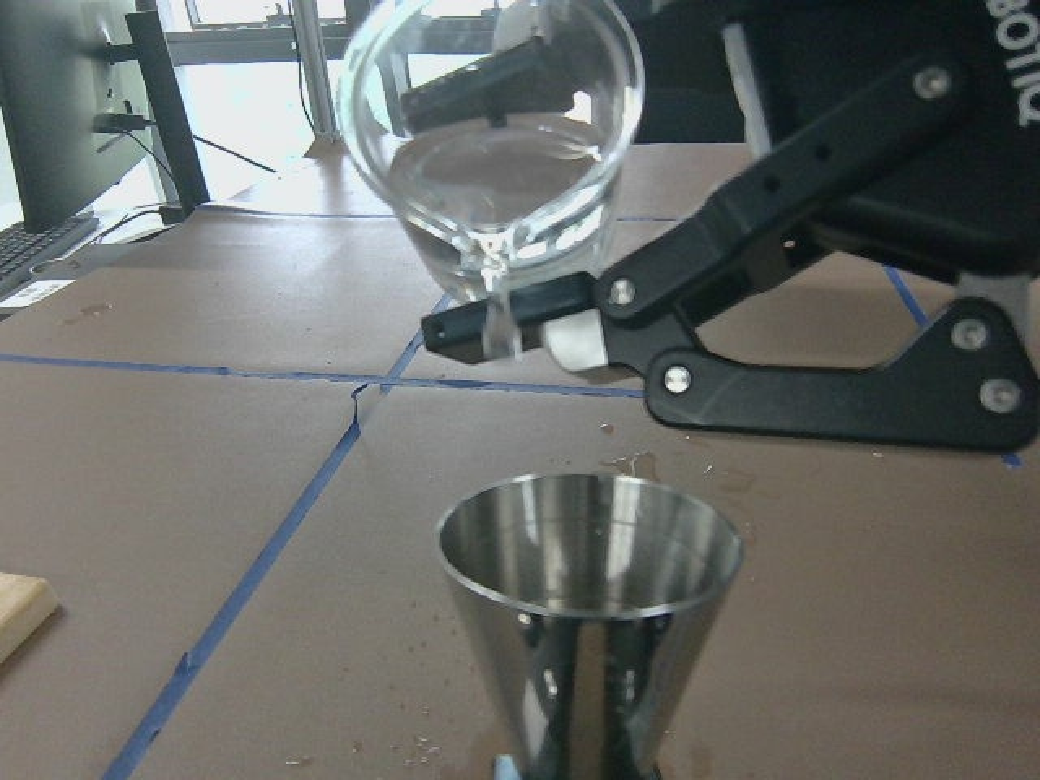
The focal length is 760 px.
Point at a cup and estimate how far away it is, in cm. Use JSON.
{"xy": [605, 637], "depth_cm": 15.8}
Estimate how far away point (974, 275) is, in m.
0.124
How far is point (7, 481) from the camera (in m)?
0.467
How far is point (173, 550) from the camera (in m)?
0.406
